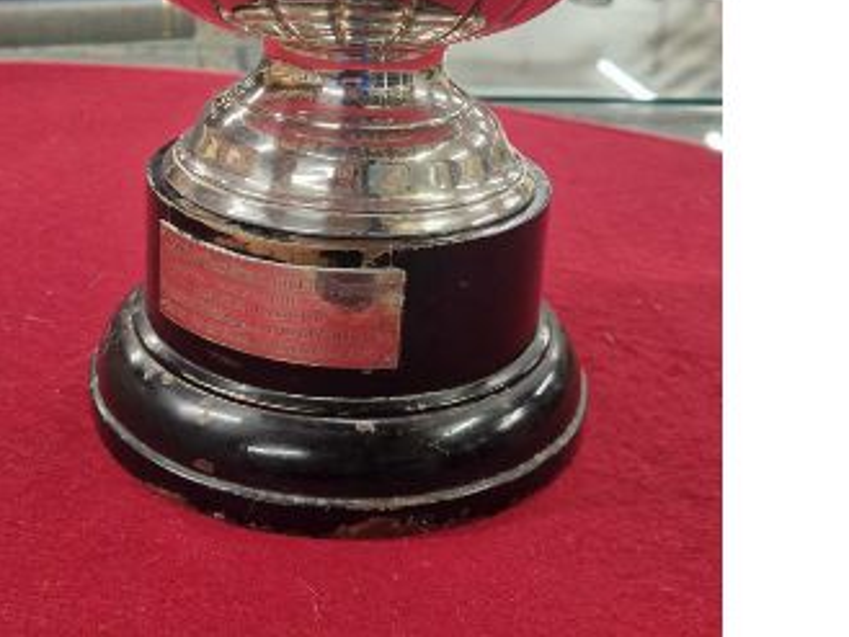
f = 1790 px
At its longest, the engraved inscription @ (282, 305) measures roughly 2.7 inches.
Measured end to end, the trophy foot @ (334, 439) is approximately 5.3 inches.
The depth of the trophy @ (347, 107) is 20.6 inches.
